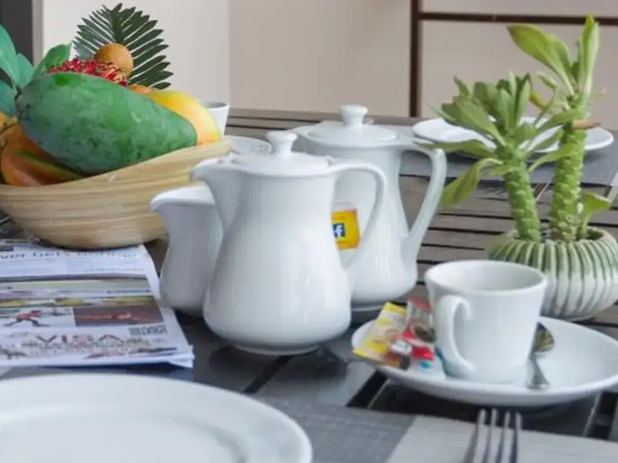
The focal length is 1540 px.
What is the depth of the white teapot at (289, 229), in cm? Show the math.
Opposite edges: (288, 130), (288, 354)
Physical size ≈ 13.6 cm
Size in pixels = 354 - 130 = 224 px
Depth = focal length * physical size / size in pixels = 1540 * 13.6 / 224 = 93.5 cm
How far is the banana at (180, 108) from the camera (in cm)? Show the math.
Opposite edges: (135, 84), (205, 144)
Physical size ≈ 7.8 cm
Size in pixels = sqrt((205 - 135)^2 + (144 - 84)^2) = 92 px
Depth = focal length * physical size / size in pixels = 1540 * 7.8 / 92 = 130.6 cm
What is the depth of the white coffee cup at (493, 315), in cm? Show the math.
Opposite edges: (485, 259), (485, 384)
Physical size ≈ 6.9 cm
Size in pixels = 384 - 259 = 125 px
Depth = focal length * physical size / size in pixels = 1540 * 6.9 / 125 = 85.0 cm
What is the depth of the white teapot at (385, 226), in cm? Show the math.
Opposite edges: (342, 106), (408, 292)
Physical size ≈ 13.3 cm
Size in pixels = sqrt((408 - 342)^2 + (292 - 106)^2) = 197 px
Depth = focal length * physical size / size in pixels = 1540 * 13.3 / 197 = 104.0 cm
